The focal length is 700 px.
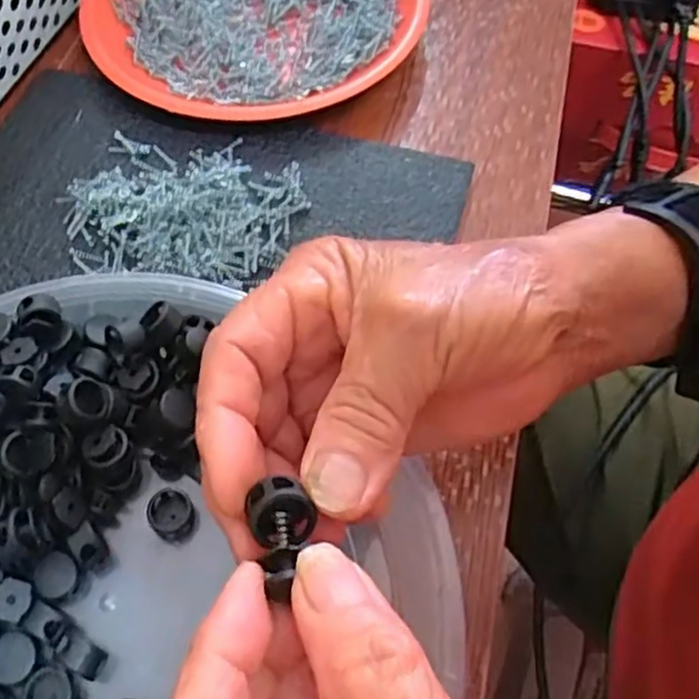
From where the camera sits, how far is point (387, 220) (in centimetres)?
34.2

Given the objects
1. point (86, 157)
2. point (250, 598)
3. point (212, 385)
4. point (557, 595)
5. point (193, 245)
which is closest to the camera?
point (250, 598)

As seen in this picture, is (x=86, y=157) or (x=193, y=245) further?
(x=86, y=157)

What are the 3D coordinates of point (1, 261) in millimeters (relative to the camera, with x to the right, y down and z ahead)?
(-167, -42, 316)

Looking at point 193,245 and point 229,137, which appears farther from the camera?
point 229,137

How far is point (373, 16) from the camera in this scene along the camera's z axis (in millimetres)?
391

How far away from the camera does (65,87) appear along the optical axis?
0.36 metres

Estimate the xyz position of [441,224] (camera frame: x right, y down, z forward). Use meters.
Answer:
(0.043, -0.061, 0.344)

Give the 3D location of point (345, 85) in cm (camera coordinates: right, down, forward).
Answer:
(-0.3, -13.9, 36.5)

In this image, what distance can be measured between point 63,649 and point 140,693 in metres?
0.03

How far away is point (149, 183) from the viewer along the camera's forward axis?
0.34 metres

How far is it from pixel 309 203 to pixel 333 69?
9.2 centimetres

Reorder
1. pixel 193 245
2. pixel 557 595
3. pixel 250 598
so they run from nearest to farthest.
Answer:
pixel 250 598 → pixel 193 245 → pixel 557 595

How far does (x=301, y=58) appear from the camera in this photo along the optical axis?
395 millimetres

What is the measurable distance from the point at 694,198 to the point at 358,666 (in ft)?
0.64

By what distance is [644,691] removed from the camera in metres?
0.36

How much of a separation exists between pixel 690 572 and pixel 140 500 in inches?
10.09

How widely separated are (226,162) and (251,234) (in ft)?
0.15

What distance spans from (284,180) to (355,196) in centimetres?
3.6

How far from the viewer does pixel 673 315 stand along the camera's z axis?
251mm

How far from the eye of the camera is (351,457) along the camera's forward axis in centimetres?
18.9

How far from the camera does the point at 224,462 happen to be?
0.593ft

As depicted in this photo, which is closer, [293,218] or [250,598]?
[250,598]
